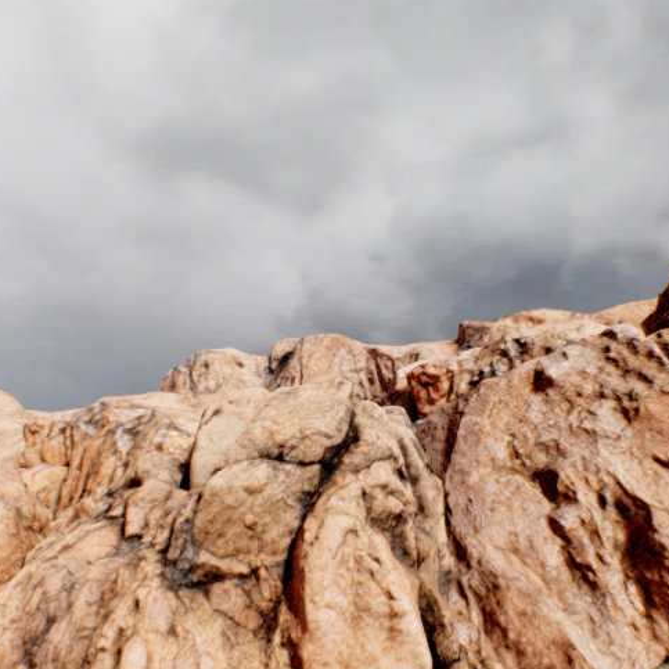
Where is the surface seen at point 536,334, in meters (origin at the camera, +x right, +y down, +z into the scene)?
(29.26, 0.33, 61.85)

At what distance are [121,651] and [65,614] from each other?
6.08ft

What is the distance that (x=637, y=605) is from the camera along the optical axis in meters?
6.61

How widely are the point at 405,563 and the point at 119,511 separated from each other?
25.3ft

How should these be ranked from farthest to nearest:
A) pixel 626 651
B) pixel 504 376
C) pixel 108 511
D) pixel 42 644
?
1. pixel 108 511
2. pixel 504 376
3. pixel 42 644
4. pixel 626 651

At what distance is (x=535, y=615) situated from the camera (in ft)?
22.7

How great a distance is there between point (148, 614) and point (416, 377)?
66935mm

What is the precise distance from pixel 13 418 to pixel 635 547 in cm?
8899

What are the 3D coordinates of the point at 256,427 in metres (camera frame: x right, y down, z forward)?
(-1.63, 2.06, 9.55)

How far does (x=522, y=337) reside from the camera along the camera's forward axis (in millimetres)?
62555

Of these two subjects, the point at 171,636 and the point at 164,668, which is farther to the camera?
the point at 171,636

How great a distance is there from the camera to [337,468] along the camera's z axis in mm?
8458

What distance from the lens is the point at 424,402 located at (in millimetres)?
69997

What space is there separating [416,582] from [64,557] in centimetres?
679

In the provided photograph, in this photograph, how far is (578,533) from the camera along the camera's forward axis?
24.2ft

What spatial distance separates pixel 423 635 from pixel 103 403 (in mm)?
72877

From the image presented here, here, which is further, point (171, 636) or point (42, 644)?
point (42, 644)

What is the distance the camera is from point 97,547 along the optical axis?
9.02 meters

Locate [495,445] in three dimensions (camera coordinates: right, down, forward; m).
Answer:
(3.59, 2.51, 9.41)

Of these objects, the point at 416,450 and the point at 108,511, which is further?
the point at 108,511

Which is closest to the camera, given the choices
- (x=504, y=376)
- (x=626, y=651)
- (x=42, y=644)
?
(x=626, y=651)

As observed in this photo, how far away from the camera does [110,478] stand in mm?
50895

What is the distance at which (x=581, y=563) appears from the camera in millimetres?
7180
